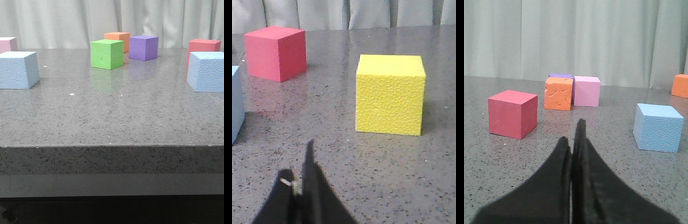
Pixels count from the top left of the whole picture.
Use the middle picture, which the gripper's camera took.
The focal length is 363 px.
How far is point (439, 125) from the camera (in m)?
0.36
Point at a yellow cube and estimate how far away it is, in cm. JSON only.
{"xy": [389, 95], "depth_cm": 33.0}
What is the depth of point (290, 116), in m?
0.39
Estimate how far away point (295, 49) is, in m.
0.50
